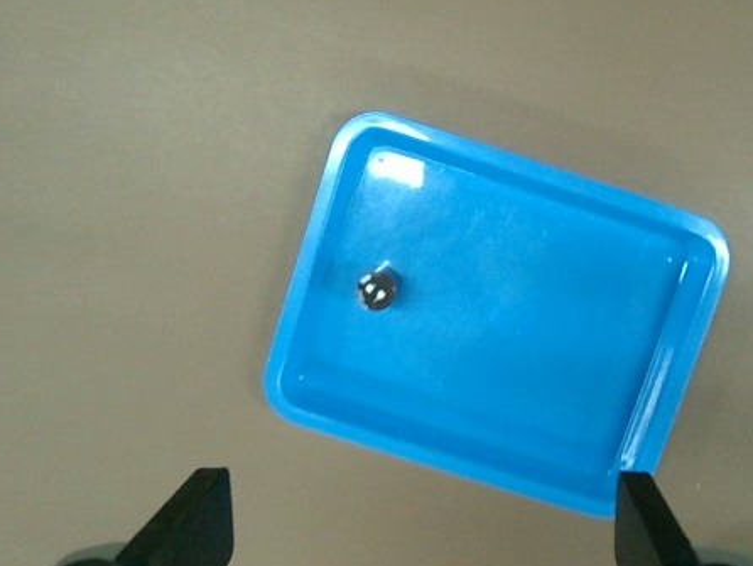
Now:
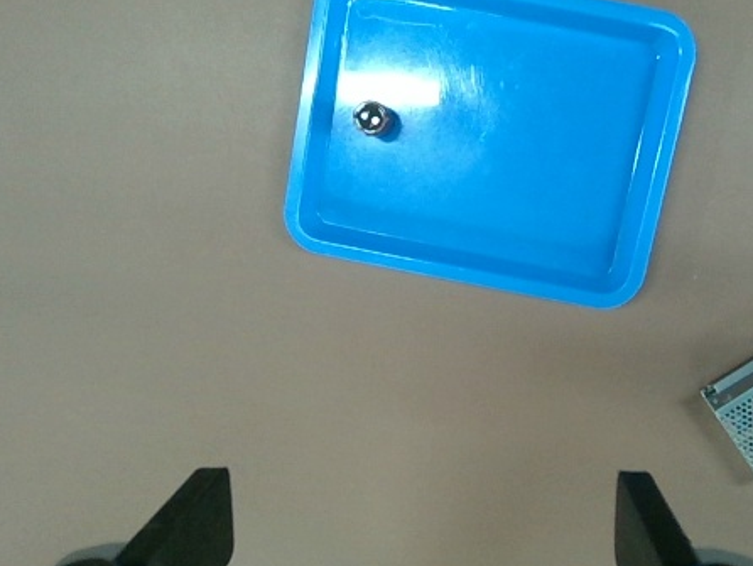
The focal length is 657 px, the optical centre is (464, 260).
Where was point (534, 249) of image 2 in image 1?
[532, 439]
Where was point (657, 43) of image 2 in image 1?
[689, 245]
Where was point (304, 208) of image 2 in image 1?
[287, 370]
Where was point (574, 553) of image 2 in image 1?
out of view
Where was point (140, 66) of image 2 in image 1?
[124, 189]
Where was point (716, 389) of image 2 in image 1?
out of view
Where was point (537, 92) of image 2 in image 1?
[556, 275]
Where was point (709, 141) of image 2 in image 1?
[729, 348]
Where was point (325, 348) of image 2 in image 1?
[288, 519]
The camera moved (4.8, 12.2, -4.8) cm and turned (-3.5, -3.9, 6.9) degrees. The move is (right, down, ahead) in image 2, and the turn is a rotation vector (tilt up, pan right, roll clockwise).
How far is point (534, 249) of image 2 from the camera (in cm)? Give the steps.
Match in image 1: (532, 439)
Lens distortion: small
Corrected for the turn = (532, 439) rotated by (3.5, 3.9, -6.9) degrees = (595, 386)
Shift in y = 386 − 249 = 137 px
Pixels from centre = 386 − 260 = 126 px
Depth = (focal length × move down − pixels from centre × move ahead) / shift = (657 × 12.2 − 126 × (-4.8)) / 137 = (8015.4 − (-604.8)) / 137 = 8620.2 / 137 = 62.9 cm
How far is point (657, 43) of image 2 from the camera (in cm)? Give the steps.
Match in image 1: (689, 245)
Lens distortion: small
Corrected for the turn = (689, 245) rotated by (3.5, 3.9, -6.9) degrees = (735, 173)
Shift in y = 173 − 43 = 130 px
Pixels from centre = 173 − 260 = -87 px
Depth = (focal length × move down − pixels from centre × move ahead) / shift = (657 × 12.2 − (-87) × (-4.8)) / 130 = (8015.4 − 417.6) / 130 = 7597.8 / 130 = 58.4 cm
